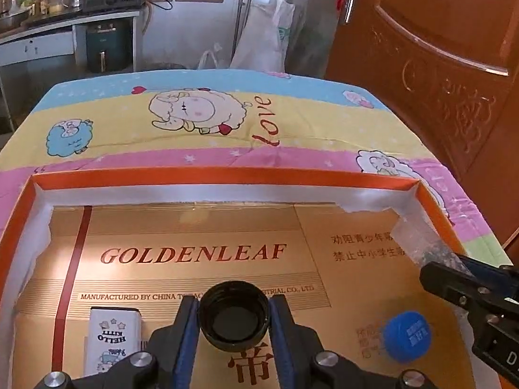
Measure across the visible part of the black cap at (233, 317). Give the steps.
Physical span ≈ 3.1 cm
Opposite edges: (233, 280), (233, 352)
Span in pixels = 352 − 280 = 72 px
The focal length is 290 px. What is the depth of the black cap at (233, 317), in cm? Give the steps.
Depth = focal length × physical span / span in pixels = 290 × 3.1 / 72 = 12.5 cm
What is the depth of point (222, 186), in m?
0.191
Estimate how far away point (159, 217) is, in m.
0.188
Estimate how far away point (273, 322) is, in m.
0.104
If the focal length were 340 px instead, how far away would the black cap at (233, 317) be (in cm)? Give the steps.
Depth = focal length × physical span / span in pixels = 340 × 3.1 / 72 = 14.6 cm
